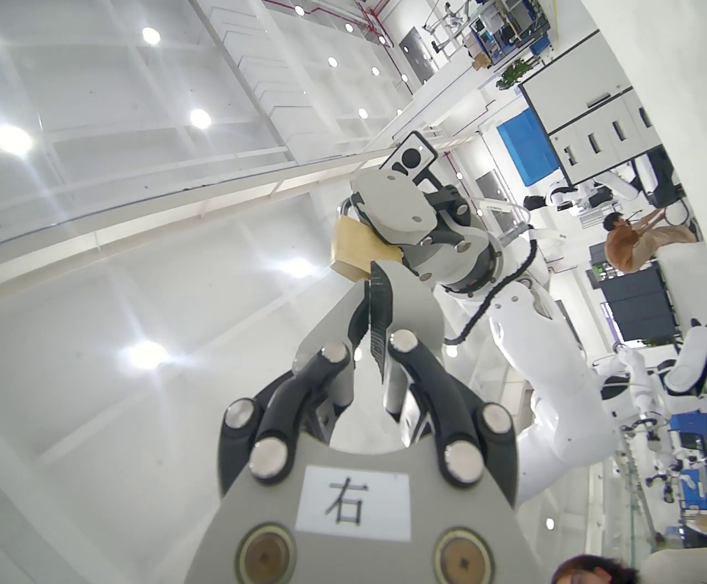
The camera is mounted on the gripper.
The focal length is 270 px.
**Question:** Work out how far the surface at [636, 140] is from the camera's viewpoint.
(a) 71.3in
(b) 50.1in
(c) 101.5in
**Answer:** b

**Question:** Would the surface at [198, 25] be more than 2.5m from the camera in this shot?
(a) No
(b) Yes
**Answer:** b

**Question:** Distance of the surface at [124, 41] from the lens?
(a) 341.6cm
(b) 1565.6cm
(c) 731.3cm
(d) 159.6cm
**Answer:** a

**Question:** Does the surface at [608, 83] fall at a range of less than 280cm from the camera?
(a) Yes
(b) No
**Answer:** a

